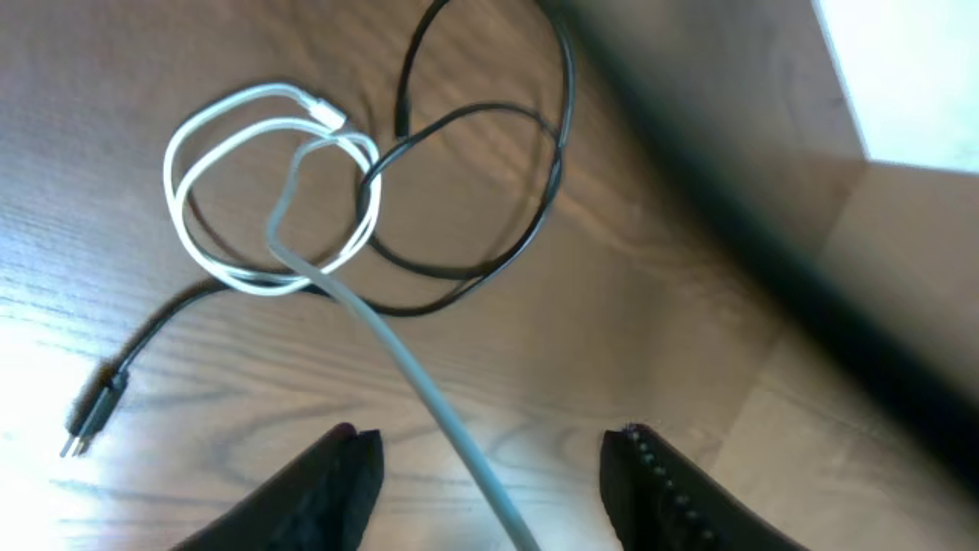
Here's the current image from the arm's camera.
Could you estimate how far the black plug at pixel (107,384) is from the fingertips of the gripper? [m]
0.243
